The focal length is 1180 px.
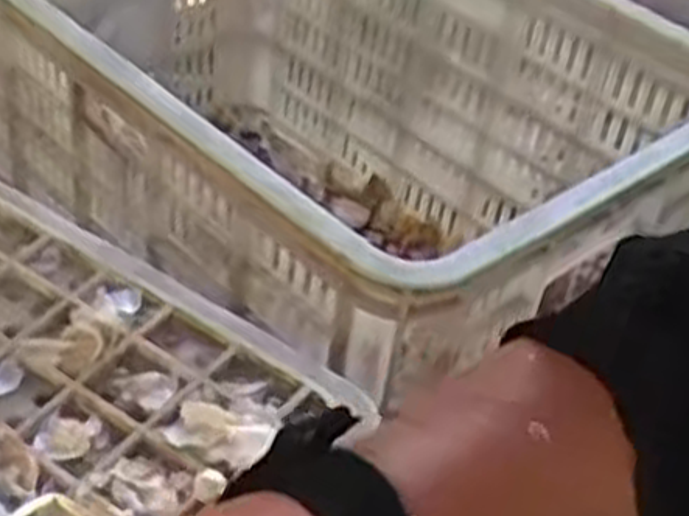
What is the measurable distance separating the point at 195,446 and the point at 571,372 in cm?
25.0

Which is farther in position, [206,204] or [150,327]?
[206,204]

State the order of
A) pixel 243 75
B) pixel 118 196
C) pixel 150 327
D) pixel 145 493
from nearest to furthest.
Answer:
pixel 145 493 < pixel 150 327 < pixel 118 196 < pixel 243 75

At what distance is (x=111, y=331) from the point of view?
0.56 meters

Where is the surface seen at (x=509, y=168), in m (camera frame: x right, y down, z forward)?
(0.132, -0.072, 0.953)

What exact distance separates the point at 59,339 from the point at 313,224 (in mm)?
144

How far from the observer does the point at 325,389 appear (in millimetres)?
552

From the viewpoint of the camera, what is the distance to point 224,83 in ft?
3.60

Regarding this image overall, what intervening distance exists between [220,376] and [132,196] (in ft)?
0.75

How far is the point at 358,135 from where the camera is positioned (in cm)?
105.2

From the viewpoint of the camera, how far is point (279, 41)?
41.16 inches

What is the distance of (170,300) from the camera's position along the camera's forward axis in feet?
1.91

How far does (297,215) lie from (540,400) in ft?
1.10

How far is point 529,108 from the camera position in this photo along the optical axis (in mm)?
902

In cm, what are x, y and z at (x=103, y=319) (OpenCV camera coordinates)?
(-11.5, 2.9, 56.0)

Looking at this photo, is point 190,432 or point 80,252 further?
point 80,252

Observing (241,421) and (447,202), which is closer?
(241,421)

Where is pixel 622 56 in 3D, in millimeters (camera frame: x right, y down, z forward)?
(192, -139, 825)

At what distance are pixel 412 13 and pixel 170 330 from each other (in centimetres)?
45.0

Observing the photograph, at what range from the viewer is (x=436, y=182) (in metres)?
1.01

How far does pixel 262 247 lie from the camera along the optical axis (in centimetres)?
66.6

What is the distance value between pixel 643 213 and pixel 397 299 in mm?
215

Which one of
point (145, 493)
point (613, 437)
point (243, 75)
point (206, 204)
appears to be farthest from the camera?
point (243, 75)
